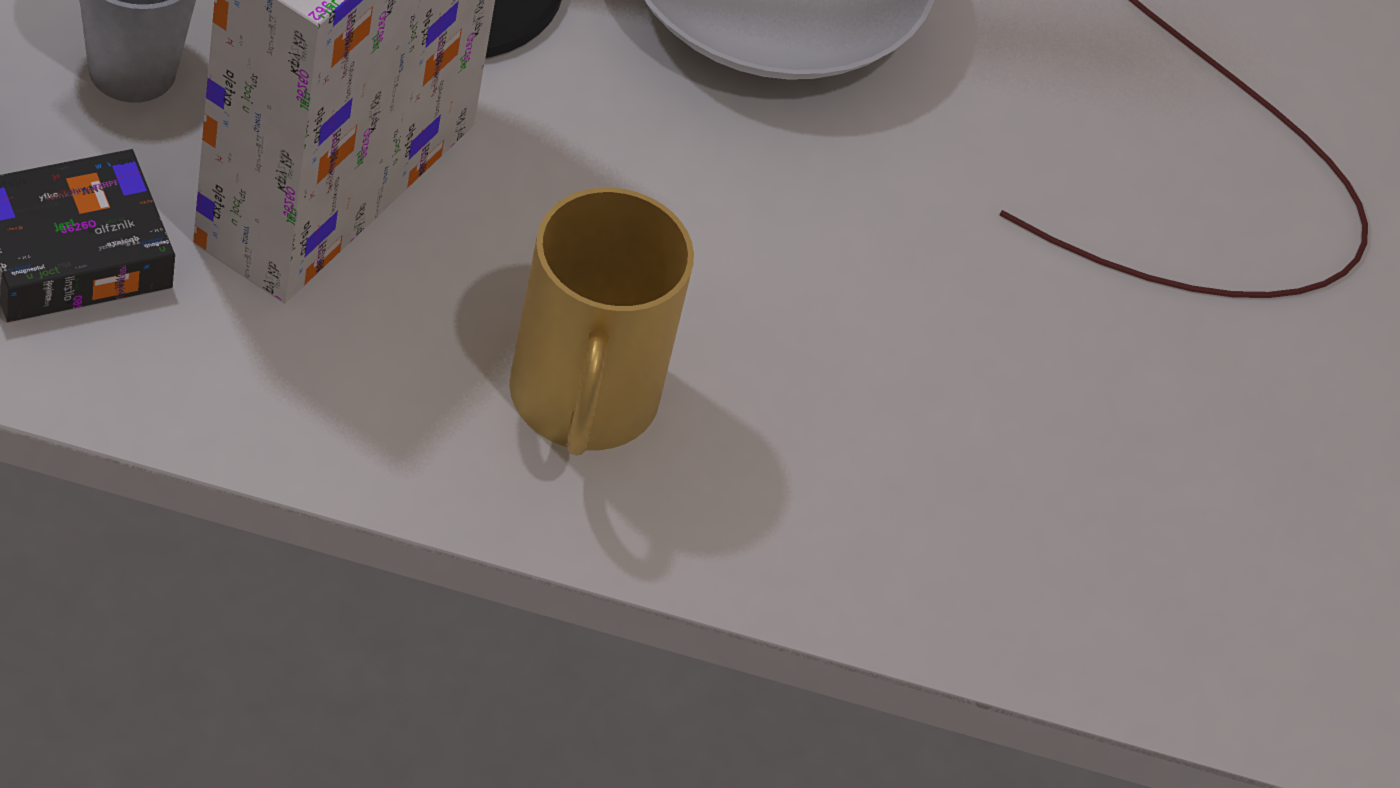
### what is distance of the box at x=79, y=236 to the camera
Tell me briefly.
Estimated at 2.06m.

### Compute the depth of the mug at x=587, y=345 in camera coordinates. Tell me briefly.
Approximately 1.98m.

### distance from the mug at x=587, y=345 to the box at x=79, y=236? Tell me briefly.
Approximately 0.28m.

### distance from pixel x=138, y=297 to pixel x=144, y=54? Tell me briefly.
About 0.13m.

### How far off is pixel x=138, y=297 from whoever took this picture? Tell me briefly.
Looks like 2.08m.

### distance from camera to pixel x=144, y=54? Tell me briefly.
Roughly 2.12m.

